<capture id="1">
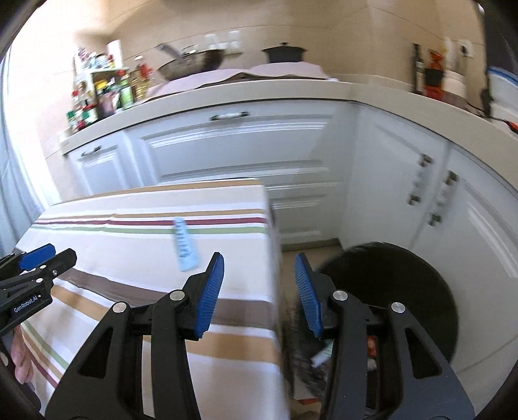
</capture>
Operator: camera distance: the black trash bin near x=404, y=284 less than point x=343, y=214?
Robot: Yes.
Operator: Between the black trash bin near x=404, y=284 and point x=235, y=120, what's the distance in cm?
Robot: The distance is about 62.5 cm.
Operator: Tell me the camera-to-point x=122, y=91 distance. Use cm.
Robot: 65.3 cm from the camera.
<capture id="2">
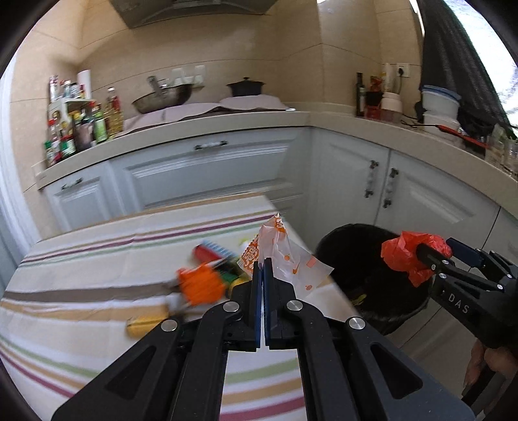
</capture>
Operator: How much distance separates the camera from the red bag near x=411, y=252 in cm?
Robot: I'd say 15.8 cm.
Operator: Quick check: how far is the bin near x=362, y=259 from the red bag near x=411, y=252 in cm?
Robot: Around 35.3 cm, point to point.
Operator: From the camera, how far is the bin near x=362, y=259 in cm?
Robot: The depth is 48.0 cm.
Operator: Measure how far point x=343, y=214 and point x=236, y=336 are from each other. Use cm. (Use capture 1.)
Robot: I'd say 78.4 cm.
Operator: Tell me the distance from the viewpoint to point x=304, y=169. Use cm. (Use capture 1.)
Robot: Looks like 70.3 cm.
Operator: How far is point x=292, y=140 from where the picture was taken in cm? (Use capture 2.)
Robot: Roughly 76.7 cm.
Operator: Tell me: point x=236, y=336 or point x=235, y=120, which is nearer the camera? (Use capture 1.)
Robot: Point x=236, y=336.
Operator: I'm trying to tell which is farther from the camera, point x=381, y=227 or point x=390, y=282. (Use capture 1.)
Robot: Point x=381, y=227, by depth.
